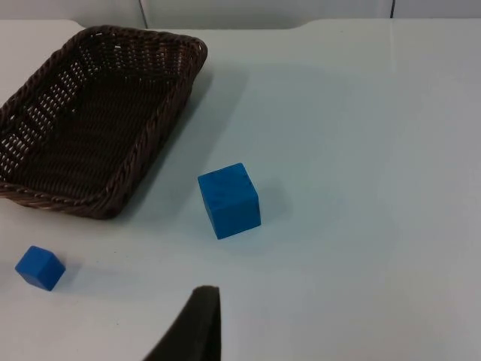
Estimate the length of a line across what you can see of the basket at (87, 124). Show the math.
Physical span ≈ 18.5 cm
Edge pixels: (26, 82), (161, 148)
Span in pixels = sqrt((161 - 26)^2 + (148 - 82)^2) = 150 px
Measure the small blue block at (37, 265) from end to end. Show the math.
Physical span ≈ 4.0 cm
Edge pixels: (23, 256), (58, 279)
Span in pixels = sqrt((58 - 23)^2 + (279 - 256)^2) = 42 px
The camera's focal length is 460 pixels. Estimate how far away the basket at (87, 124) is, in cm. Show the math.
Distance = focal length * physical span / span in pixels = 460 * 18.5 / 150 = 56.7 cm
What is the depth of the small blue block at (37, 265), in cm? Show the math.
Distance = focal length * physical span / span in pixels = 460 * 4.0 / 42 = 43.8 cm
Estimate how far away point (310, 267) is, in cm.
44.5
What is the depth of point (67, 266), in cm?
47.2
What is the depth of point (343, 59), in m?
0.66
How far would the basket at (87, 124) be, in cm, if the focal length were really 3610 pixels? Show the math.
Distance = focal length * physical span / span in pixels = 3610 * 18.5 / 150 = 445.2 cm
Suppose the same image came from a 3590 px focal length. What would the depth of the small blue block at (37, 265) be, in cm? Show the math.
Distance = focal length * physical span / span in pixels = 3590 * 4.0 / 42 = 341.9 cm
